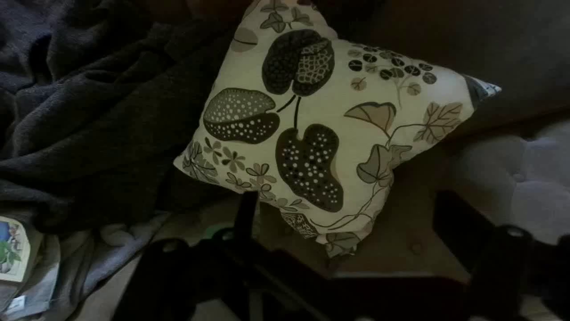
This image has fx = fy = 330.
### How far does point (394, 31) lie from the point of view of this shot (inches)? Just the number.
25.0

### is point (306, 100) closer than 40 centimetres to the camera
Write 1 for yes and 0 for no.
0

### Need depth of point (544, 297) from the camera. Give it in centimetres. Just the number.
11.6

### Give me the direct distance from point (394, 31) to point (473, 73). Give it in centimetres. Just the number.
18.5

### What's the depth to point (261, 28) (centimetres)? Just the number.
51.5

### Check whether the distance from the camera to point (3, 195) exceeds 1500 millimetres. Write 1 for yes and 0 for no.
0

